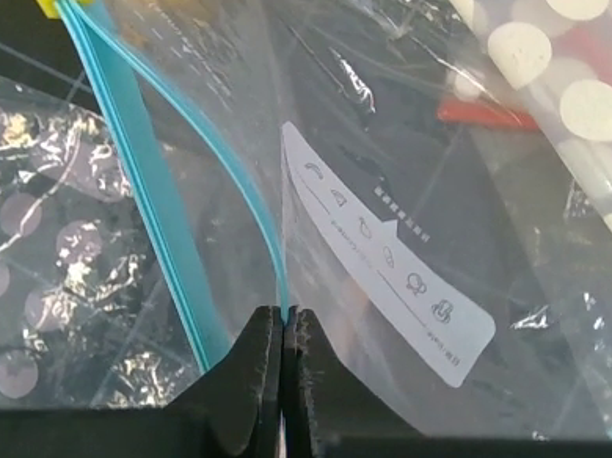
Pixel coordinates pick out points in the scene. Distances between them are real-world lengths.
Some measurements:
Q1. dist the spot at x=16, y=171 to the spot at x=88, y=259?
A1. 0.069 m

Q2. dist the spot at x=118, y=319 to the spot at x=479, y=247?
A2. 0.194 m

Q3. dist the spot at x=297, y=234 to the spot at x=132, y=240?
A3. 0.094 m

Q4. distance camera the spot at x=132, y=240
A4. 0.335 m

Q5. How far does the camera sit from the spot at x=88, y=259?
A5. 0.336 m

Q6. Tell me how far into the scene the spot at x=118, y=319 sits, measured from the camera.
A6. 0.329 m

